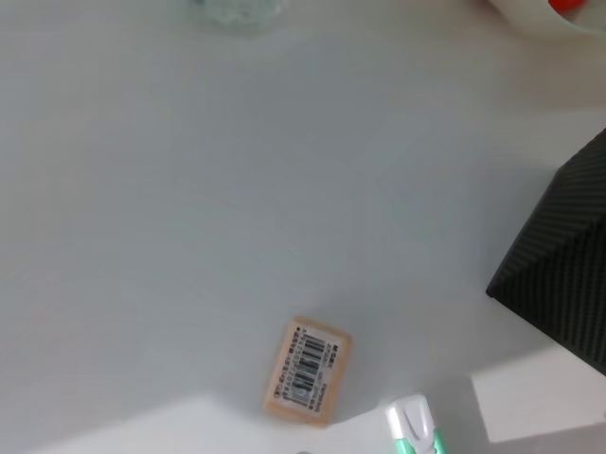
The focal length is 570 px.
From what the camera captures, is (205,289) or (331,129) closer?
(205,289)

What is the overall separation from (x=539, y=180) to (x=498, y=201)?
0.02 meters

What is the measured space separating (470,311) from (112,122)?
15.7 centimetres

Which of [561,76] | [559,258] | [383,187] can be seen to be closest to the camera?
[559,258]

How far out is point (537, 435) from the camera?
0.20m

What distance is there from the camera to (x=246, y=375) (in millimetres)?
197

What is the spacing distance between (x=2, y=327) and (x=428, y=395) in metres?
0.15

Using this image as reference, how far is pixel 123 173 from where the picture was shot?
21.9cm

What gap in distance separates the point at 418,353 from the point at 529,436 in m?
0.05

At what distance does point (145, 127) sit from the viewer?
22.8 centimetres

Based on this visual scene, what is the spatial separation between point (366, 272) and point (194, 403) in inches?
3.05

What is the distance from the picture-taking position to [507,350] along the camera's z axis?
0.21 m

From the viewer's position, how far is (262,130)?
0.23 metres

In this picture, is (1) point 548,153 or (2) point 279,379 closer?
(2) point 279,379

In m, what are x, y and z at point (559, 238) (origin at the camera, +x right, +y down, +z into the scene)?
(0.077, 0.003, 0.179)

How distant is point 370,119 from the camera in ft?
0.80

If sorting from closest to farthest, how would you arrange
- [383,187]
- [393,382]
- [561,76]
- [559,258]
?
[559,258]
[393,382]
[383,187]
[561,76]

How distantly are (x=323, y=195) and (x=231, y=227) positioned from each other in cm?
3.9

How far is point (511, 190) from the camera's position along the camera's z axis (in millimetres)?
242

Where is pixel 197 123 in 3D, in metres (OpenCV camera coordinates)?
(-0.045, -0.042, 0.232)

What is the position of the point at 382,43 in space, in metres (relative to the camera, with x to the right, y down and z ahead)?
(0.033, -0.084, 0.262)

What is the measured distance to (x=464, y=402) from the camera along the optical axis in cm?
20.5
